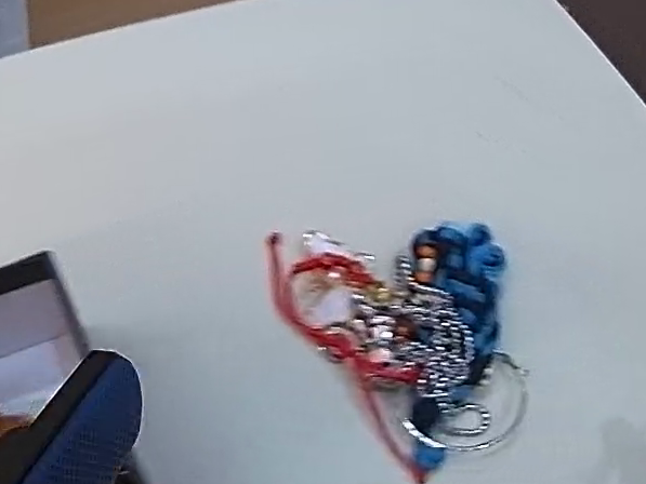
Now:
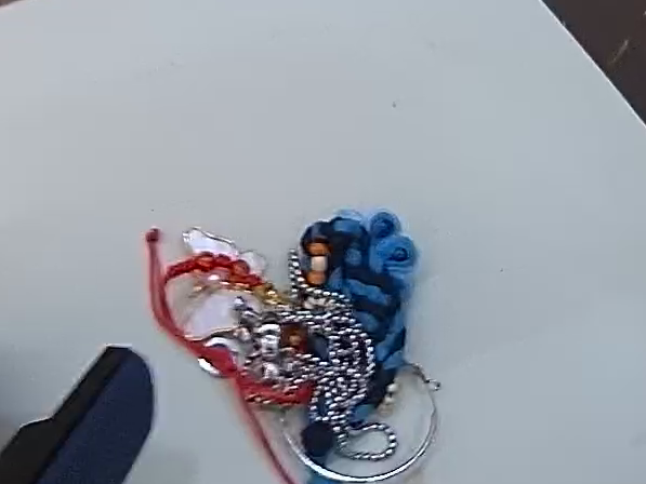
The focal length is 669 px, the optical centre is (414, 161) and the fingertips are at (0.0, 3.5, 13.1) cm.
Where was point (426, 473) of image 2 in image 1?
[516, 446]
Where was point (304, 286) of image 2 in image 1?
[414, 284]
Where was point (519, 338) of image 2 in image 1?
[592, 335]
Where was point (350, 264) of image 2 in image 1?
[451, 266]
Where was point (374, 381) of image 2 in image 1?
[473, 366]
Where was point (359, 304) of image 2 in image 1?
[459, 300]
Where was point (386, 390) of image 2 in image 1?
[482, 374]
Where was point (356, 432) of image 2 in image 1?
[456, 410]
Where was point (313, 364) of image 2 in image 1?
[420, 350]
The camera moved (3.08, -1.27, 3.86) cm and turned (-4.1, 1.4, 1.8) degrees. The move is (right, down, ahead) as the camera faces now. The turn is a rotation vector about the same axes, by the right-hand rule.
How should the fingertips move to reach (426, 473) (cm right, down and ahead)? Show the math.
Match in image 1: (516, 446)
Lens distortion: large, but it mostly cancels out here
With the camera's turn undone = (516, 446) rotated by (4.1, -1.4, -1.8) degrees = (505, 387)
Parallax in y = 387 - 473 = -86 px
Pixels from centre = 387 - 161 = 226 px
Depth = (focal length * move down - pixels from centre * move ahead) / parallax = (669 * (-1.27) - 226 * 3.86) / (-86) = (-849.63 - 872.36) / (-86) = -1721.99 / (-86) = 20.0 cm
Right of the camera ~ 0.4 cm
Down from the camera ~ 10.1 cm
Offset = (right, down, depth) - fingertips = (0.4, 10.1, 20.0) - (0.0, 3.5, 13.1) = (0.4, 6.6, 6.9) cm
Between the fingers? no
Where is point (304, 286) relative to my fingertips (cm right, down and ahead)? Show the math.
Match in image 1: (414, 284)
Lens distortion: small
With the camera's turn undone = (414, 284) rotated by (4.1, -1.4, -1.8) degrees = (401, 235)
Parallax in x = 401 - 304 = 97 px
Pixels from centre = 401 - 414 = -13 px
Depth = (focal length * move right - pixels from centre * move ahead) / parallax = (669 * 3.08 - (-13) * 3.86) / 97 = (2060.52 - (-50.18)) / 97 = 2110.7 / 97 = 21.8 cm
Right of the camera ~ -3.7 cm
Down from the camera ~ 4.2 cm
Offset = (right, down, depth) - fingertips = (-3.7, 4.2, 21.8) - (0.0, 3.5, 13.1) = (-3.7, 0.7, 8.7) cm
Between the fingers? no
